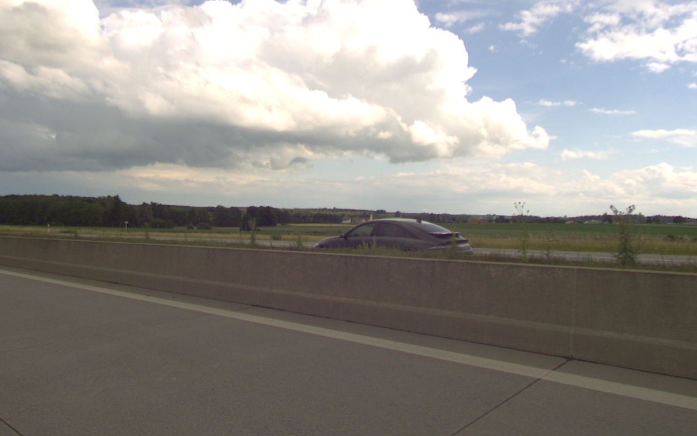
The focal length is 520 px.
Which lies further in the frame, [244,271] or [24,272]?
[24,272]

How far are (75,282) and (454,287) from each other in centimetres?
997

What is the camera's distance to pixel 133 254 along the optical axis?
1163cm

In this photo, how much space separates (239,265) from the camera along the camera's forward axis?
914cm

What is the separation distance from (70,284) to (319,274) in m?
7.18

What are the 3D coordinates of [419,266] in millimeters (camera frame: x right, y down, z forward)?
(916, 607, 6716)

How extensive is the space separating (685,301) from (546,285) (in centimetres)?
127

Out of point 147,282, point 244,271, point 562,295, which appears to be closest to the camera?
point 562,295

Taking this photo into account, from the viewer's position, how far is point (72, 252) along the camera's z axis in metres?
13.8

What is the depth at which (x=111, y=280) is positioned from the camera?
12029mm

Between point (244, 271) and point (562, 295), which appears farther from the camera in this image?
point (244, 271)

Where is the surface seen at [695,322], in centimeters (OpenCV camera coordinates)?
(311, 91, 471)

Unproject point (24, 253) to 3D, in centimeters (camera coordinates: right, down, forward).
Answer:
(-993, 106, 1601)

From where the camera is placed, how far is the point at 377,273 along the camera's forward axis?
716 centimetres

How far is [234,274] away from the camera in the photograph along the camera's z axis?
9.16m

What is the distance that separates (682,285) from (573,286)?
3.16 feet

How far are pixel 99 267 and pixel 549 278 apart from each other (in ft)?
35.4

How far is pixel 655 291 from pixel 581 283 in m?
0.68

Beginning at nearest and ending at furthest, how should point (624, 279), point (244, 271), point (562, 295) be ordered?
1. point (624, 279)
2. point (562, 295)
3. point (244, 271)

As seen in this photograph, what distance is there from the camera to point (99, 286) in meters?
11.6

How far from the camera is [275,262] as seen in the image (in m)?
8.48

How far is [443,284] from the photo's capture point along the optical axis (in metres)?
6.48

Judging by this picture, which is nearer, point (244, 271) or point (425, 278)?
point (425, 278)
